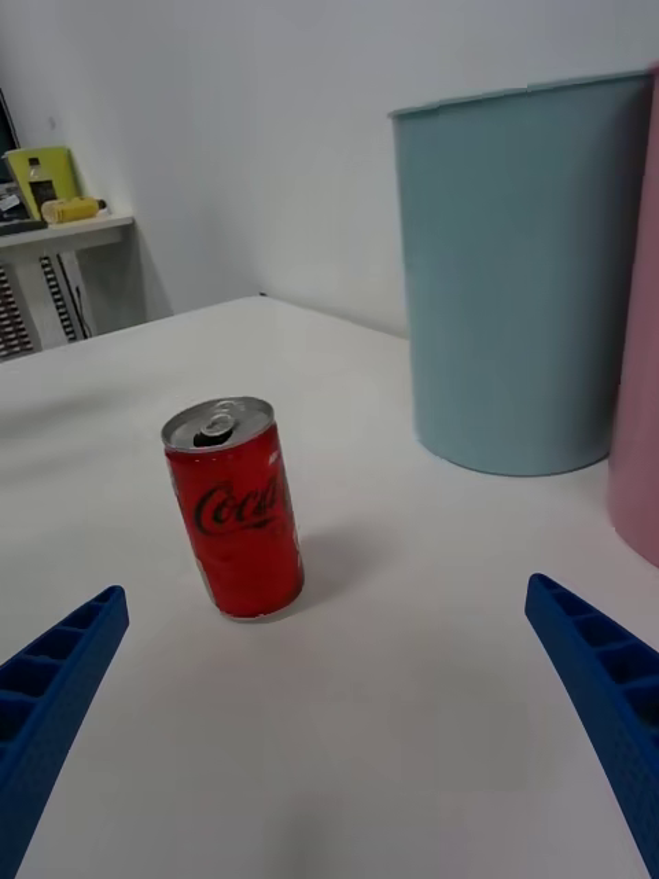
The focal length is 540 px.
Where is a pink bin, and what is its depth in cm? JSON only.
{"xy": [640, 427], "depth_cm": 26.5}
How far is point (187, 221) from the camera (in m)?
1.143
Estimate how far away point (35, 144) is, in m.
2.408
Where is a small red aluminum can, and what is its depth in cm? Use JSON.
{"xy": [234, 510], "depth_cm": 23.9}
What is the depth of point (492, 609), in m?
0.263
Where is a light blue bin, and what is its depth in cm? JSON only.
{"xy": [523, 275], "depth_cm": 29.5}
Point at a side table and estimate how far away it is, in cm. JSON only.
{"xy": [62, 235], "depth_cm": 141.0}
